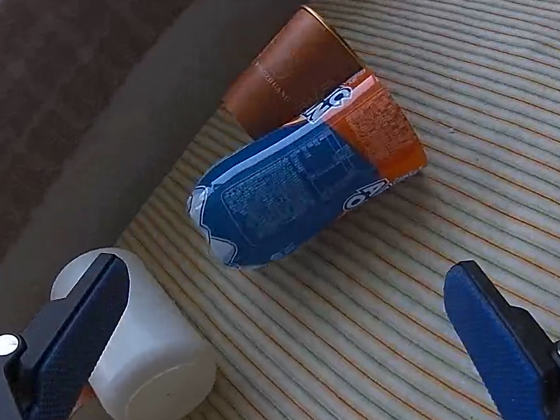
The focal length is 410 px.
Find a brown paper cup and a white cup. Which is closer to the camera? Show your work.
Brown paper cup: at (293, 71), depth ~ 24.7 cm
White cup: at (147, 359), depth ~ 16.7 cm
Compare the depths: 16.7 < 24.7
Answer: white cup
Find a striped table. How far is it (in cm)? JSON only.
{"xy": [545, 154], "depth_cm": 19.4}
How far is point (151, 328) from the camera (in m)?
0.184
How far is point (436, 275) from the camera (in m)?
0.191
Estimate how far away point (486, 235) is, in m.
0.189
